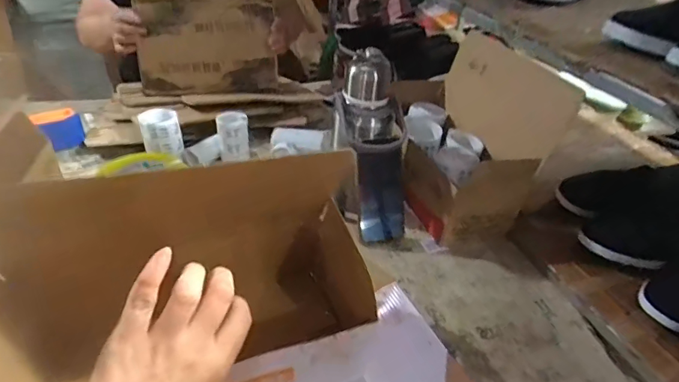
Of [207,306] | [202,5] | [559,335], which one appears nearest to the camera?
[207,306]

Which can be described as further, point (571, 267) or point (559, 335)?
point (571, 267)

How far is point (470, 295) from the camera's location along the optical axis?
26.70 inches

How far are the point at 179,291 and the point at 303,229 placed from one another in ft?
0.783

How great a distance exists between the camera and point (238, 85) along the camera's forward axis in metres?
1.113

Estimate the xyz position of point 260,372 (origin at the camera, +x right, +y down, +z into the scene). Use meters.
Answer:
(-0.069, 0.158, 0.404)

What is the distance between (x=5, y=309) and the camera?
37.5 cm

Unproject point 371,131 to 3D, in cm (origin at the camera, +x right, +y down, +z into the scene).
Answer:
(4.9, -9.4, 72.4)

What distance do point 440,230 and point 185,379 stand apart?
1.734ft

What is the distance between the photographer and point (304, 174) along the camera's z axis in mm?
486

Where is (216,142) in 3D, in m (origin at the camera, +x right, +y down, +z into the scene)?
(-0.224, -0.089, 0.844)

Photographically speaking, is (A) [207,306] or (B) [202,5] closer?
(A) [207,306]

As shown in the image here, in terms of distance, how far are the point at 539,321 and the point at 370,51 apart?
0.602 metres

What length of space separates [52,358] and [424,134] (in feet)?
2.211

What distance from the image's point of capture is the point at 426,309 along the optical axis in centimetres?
66.0

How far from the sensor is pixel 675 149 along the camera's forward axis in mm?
1073

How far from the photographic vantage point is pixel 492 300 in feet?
2.211

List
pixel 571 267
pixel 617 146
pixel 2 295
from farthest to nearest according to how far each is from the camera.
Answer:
1. pixel 617 146
2. pixel 571 267
3. pixel 2 295

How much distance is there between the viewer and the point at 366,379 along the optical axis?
18.31 inches

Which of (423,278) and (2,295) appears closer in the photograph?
(2,295)

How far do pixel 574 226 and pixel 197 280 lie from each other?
0.710m

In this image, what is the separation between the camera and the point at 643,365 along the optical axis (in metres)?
0.594

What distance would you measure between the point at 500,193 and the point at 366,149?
0.228m
